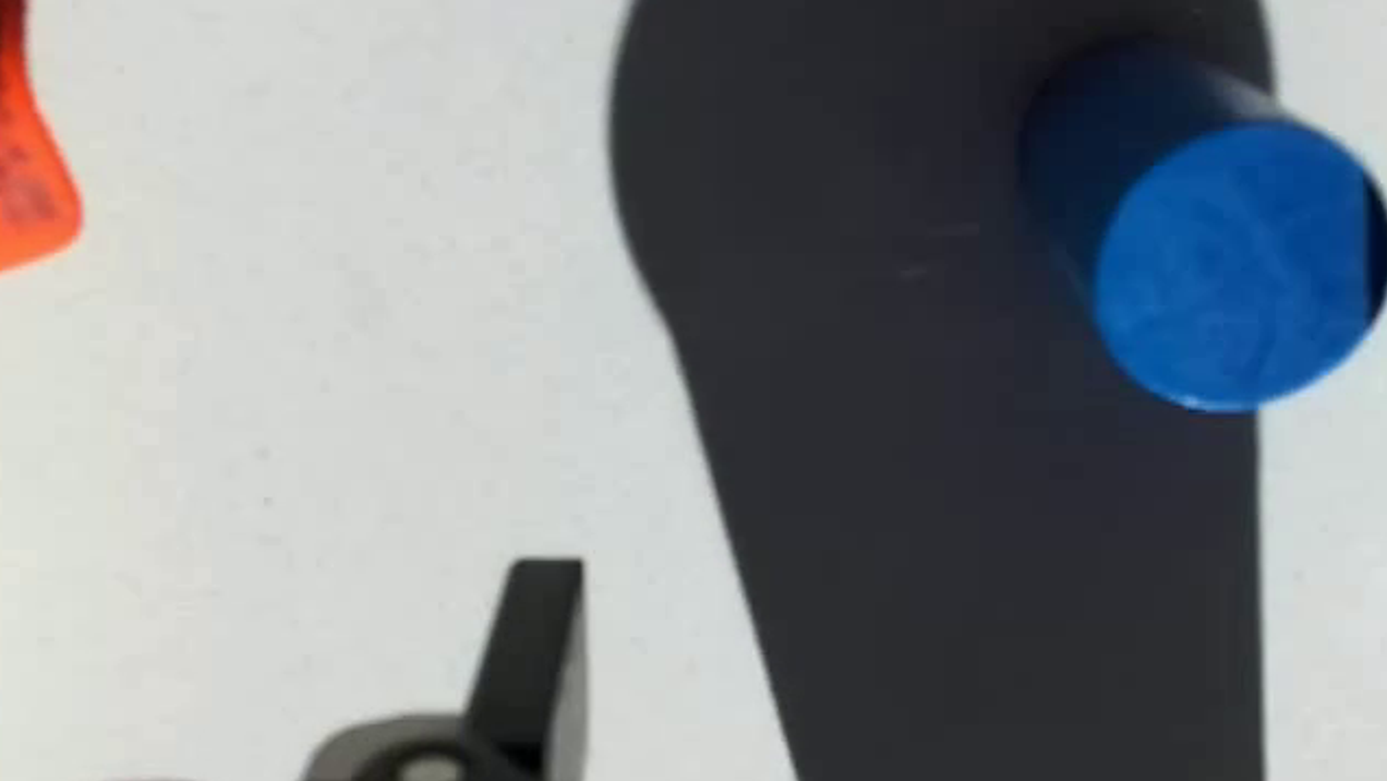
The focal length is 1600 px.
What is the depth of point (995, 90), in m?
0.210
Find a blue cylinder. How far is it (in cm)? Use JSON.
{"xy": [1209, 208], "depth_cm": 15.5}
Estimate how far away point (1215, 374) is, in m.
0.161
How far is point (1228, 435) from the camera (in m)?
0.228
